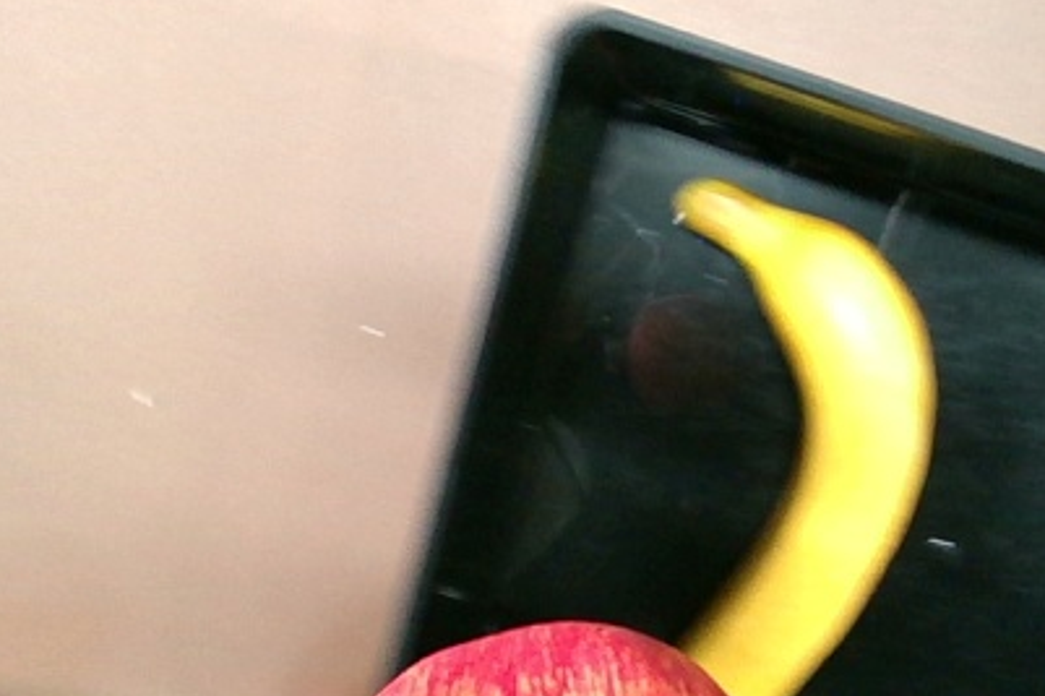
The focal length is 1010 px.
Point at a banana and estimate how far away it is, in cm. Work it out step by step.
Pixel: (850, 327)
Opposite edges: (805, 216), (811, 675)
Size in pixels = √((811 - 805)² + (675 - 216)²) = 459 px
Physical size ≈ 14.4 cm
Distance = focal length × physical size / size in pixels = 1010 × 14.4 / 459 = 31.7 cm
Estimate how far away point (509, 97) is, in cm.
31.7
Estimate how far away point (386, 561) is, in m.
0.368
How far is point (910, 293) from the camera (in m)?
0.324
